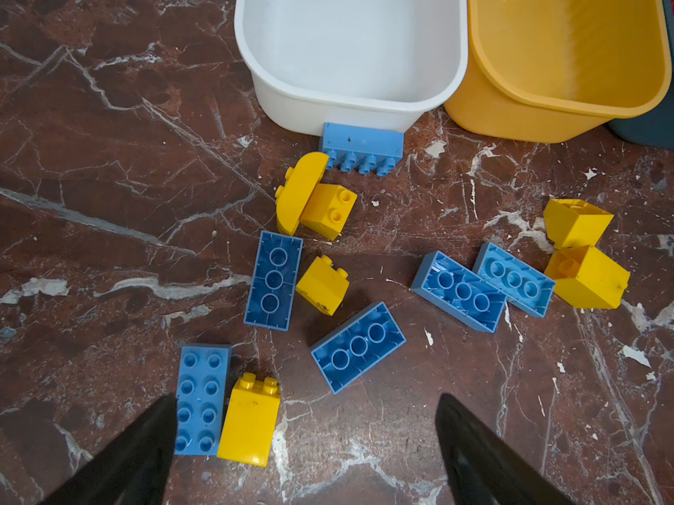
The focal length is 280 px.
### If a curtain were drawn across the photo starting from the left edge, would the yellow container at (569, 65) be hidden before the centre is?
No

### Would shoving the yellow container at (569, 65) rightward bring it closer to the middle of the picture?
No

